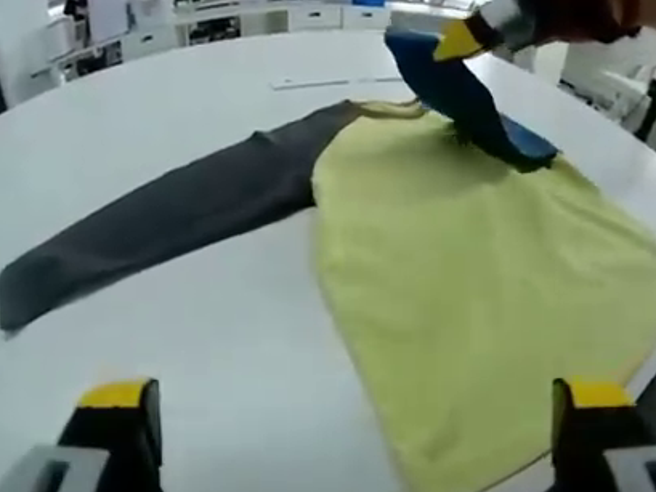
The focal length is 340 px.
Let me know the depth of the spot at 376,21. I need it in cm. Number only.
220
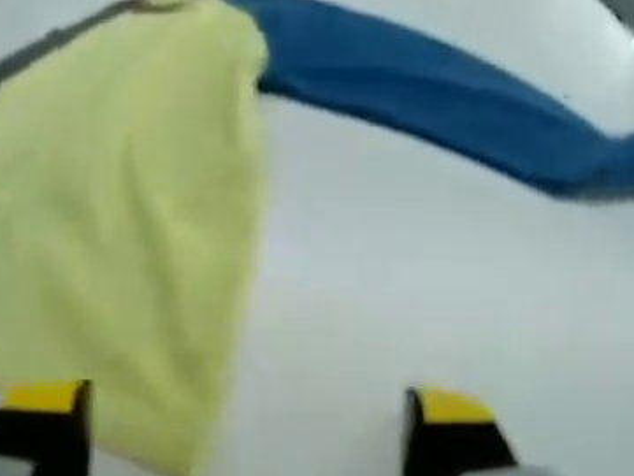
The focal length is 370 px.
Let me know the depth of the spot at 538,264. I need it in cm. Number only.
16
